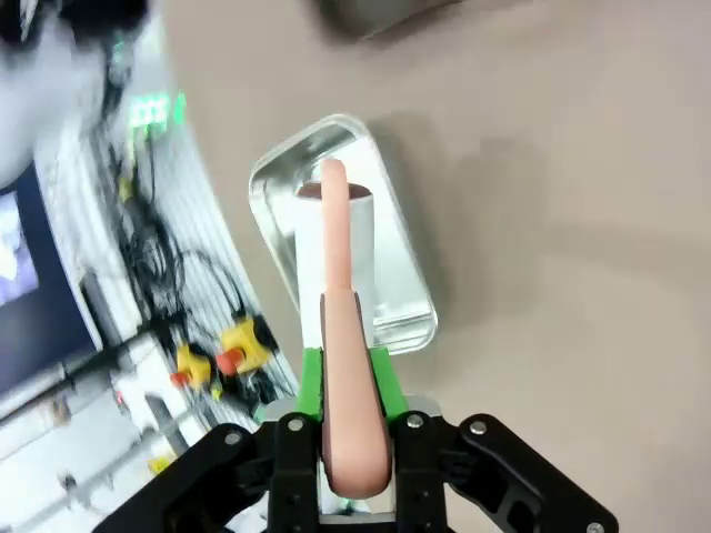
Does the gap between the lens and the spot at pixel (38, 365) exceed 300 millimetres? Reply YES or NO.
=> YES
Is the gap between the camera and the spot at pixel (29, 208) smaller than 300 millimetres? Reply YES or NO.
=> NO
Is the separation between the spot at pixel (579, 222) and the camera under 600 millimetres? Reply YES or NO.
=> YES
